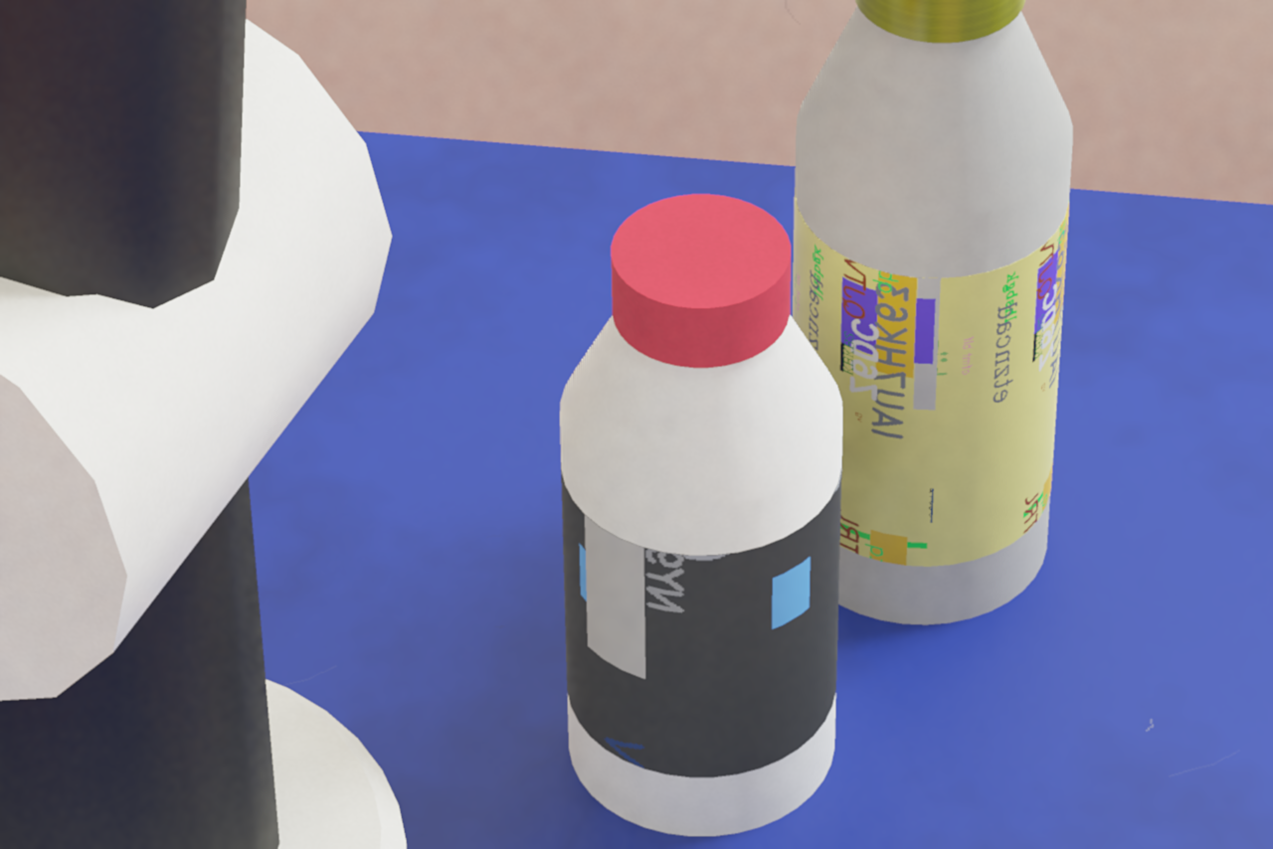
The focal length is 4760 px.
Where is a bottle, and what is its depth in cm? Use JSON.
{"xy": [701, 530], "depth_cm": 80.2}
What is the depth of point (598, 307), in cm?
96.2
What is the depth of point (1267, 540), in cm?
90.9
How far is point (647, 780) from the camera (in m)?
0.845
